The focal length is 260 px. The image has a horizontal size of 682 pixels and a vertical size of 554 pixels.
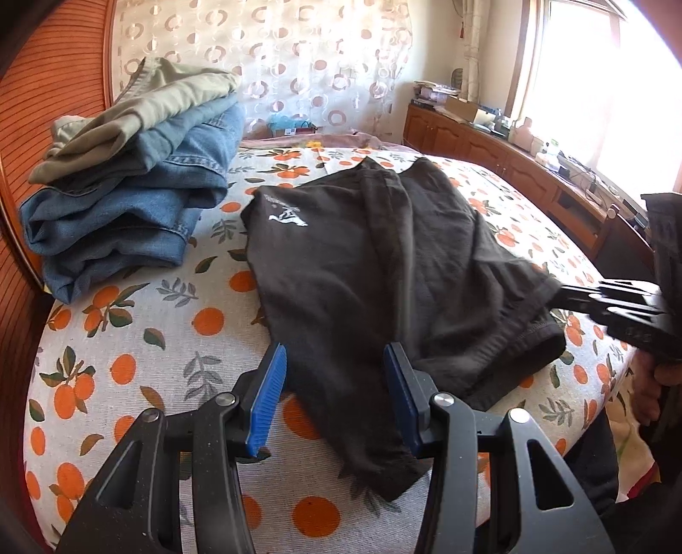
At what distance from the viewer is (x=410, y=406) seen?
74 millimetres

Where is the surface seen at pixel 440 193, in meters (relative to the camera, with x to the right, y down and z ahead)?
(0.117, -0.104, 0.264)

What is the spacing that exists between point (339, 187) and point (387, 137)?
6.921 ft

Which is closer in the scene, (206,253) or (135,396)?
(135,396)

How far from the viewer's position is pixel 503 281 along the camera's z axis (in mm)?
172

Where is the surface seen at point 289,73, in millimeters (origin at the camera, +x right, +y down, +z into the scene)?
(-319, -1521, 1403)

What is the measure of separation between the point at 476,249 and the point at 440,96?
6.778ft

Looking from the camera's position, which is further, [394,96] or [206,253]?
[394,96]

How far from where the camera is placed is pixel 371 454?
100 mm

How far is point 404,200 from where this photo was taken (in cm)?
22.9

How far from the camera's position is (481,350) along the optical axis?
13.4 cm

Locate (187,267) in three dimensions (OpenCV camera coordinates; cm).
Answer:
(-10.8, -1.5, 17.2)

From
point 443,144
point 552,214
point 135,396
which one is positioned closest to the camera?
point 135,396

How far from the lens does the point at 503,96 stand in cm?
126.7

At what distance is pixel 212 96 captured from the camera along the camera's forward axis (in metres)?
0.165

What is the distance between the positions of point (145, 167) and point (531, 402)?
0.886 feet

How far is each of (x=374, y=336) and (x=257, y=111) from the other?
2.001 metres

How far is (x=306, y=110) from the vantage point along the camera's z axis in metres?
1.650

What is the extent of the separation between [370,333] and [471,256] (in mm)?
116

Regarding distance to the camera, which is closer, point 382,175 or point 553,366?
point 553,366

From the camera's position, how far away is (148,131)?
4.01 inches

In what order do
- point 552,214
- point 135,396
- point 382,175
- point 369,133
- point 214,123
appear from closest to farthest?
1. point 135,396
2. point 214,123
3. point 382,175
4. point 552,214
5. point 369,133

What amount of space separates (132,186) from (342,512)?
20.5 centimetres
